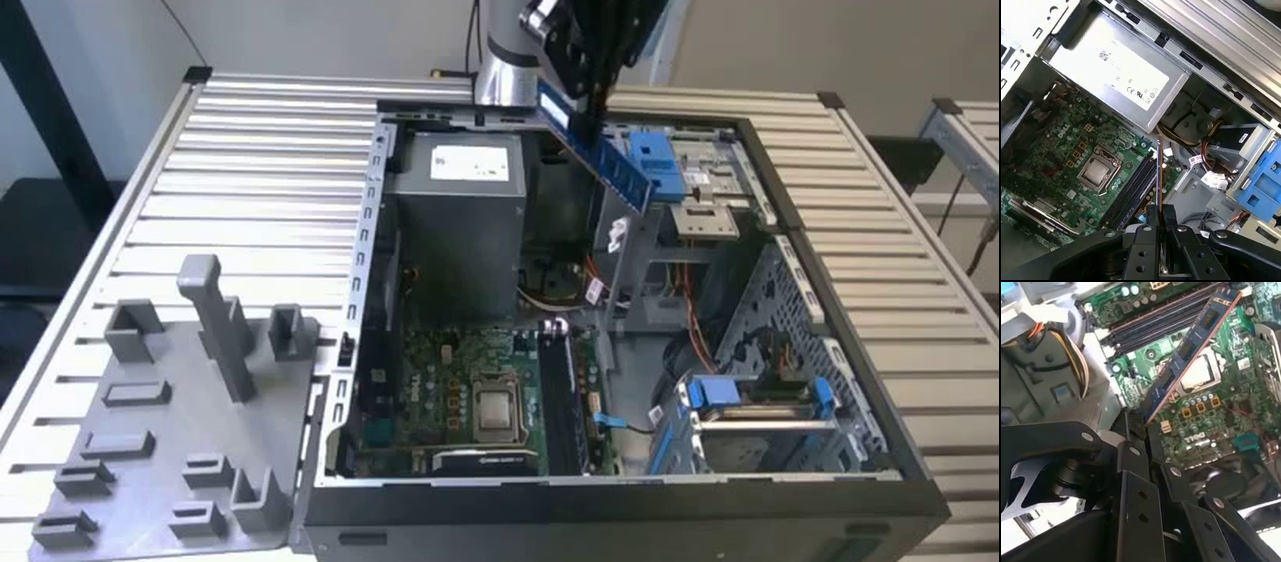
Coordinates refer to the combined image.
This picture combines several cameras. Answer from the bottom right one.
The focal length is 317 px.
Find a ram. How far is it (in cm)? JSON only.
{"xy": [1194, 349], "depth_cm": 14.8}
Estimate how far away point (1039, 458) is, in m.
0.091
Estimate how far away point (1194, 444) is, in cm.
41.7
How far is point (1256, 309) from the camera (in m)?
0.335
